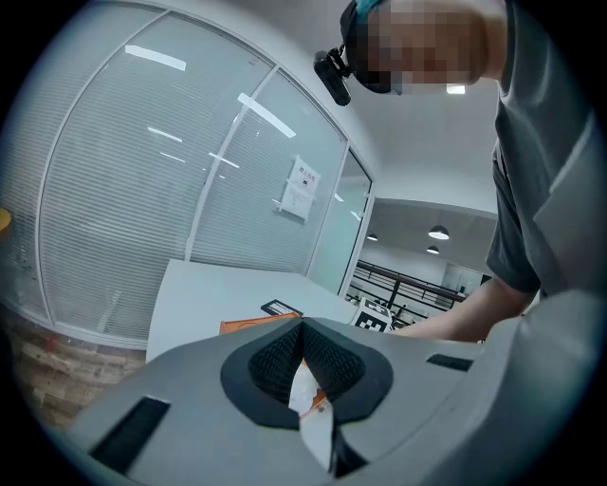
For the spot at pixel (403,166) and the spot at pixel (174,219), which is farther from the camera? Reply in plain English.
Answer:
The spot at pixel (403,166) is deeper.
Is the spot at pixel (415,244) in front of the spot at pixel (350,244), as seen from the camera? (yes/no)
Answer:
No.
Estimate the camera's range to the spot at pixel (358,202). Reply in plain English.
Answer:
About 202 cm.
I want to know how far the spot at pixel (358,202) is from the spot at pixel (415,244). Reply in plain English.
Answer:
Somewhere around 474 cm.
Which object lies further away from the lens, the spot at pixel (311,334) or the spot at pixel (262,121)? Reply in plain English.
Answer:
The more distant is the spot at pixel (262,121).
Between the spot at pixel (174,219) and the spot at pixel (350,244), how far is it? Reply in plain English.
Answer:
Roughly 204 cm.
